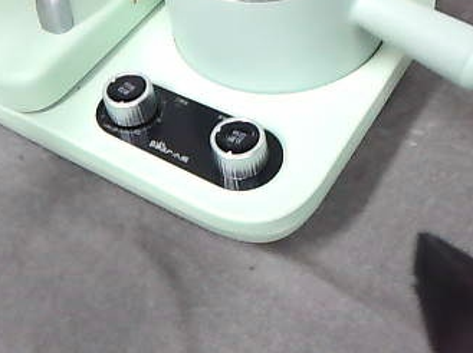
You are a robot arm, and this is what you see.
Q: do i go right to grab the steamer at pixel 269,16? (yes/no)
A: yes
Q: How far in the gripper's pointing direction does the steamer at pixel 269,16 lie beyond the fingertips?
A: 0.262 m
